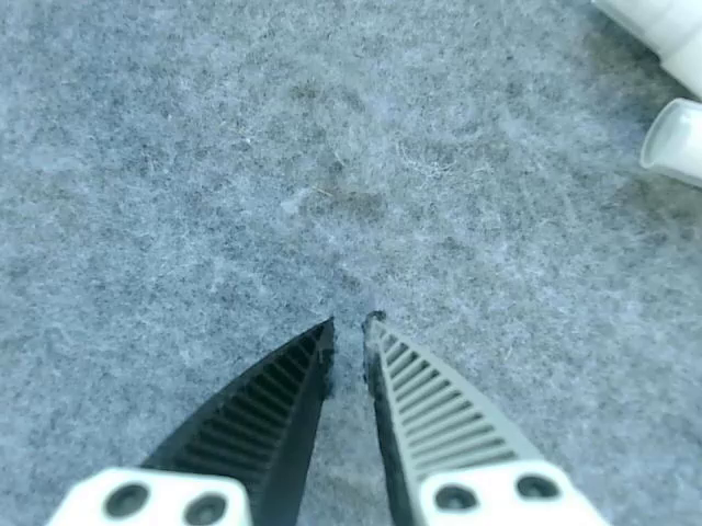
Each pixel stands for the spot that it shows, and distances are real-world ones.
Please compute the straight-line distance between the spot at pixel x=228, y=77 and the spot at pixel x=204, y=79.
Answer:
approx. 0.7 cm
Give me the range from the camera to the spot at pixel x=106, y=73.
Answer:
approx. 14.5 cm
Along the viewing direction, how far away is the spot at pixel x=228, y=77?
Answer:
approx. 14.1 cm
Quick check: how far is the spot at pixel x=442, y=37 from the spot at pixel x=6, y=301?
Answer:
approx. 14.6 cm
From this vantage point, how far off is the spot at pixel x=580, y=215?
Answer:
approx. 12.9 cm
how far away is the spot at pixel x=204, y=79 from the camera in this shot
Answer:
approx. 14.2 cm
